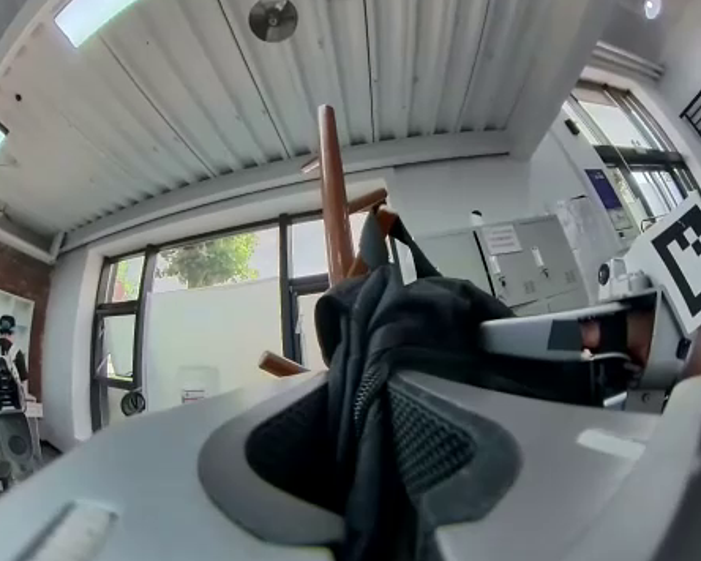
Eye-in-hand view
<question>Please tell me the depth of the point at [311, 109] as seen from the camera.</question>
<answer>The camera is 149.7 cm from the point at [311, 109].</answer>
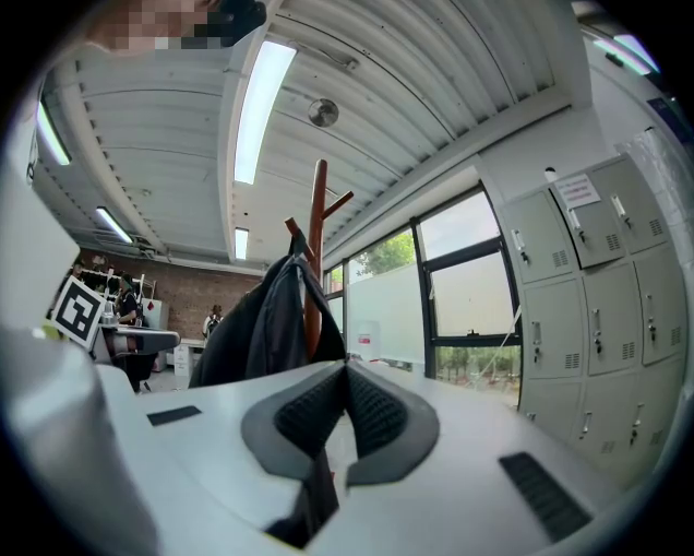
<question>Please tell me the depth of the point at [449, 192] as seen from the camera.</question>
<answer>The camera is 158.6 cm from the point at [449, 192].</answer>
